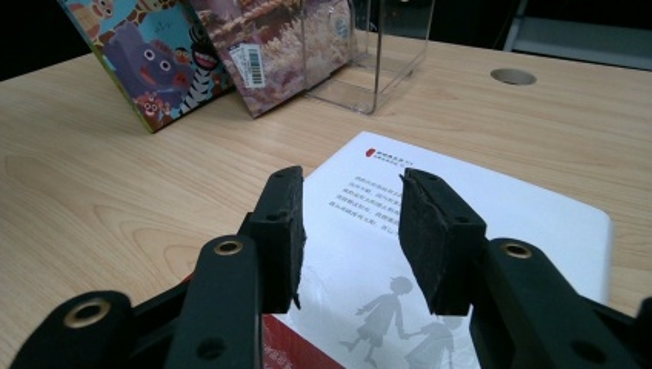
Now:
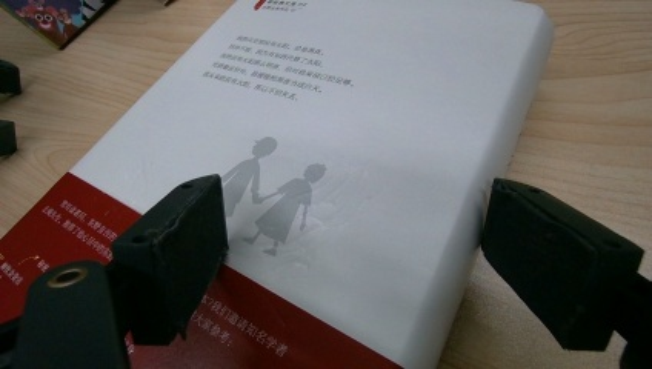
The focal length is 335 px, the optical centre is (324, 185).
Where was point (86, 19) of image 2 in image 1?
[181, 113]
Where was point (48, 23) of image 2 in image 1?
[152, 112]
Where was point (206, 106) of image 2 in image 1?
[332, 231]
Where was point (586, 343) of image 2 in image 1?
on the gripper
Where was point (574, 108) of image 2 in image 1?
[625, 292]
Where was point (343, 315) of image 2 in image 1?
out of view
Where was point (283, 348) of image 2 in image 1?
out of view
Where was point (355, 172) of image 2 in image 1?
hidden
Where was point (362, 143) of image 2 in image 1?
hidden
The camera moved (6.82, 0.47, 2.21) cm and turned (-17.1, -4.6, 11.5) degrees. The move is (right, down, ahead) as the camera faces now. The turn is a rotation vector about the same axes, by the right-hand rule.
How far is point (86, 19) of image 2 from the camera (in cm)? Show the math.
In image 1: (181, 113)
Lens distortion: small
Corrected for the turn = (181, 113) rotated by (17.1, 4.6, -11.5) degrees = (177, 34)
Shift in x = 177 − 86 = 91 px
Pixels from centre = 177 − 324 = -147 px
Depth = (focal length × move right − pixels from centre × move ahead) ÷ shift = (335 × 6.82 − (-147) × 2.21) ÷ 91 = (2284.7 − (-324.87)) ÷ 91 = 2609.57 ÷ 91 = 28.7 cm
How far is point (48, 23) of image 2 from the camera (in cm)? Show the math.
In image 1: (152, 112)
Lens distortion: small
Corrected for the turn = (152, 112) rotated by (17.1, 4.6, -11.5) degrees = (148, 40)
Shift in x = 148 − 48 = 100 px
Pixels from centre = 148 − 324 = -176 px
Depth = (focal length × move right − pixels from centre × move ahead) ÷ shift = (335 × 6.82 − (-176) × 2.21) ÷ 100 = (2284.7 − (-388.96)) ÷ 100 = 2673.66 ÷ 100 = 26.7 cm
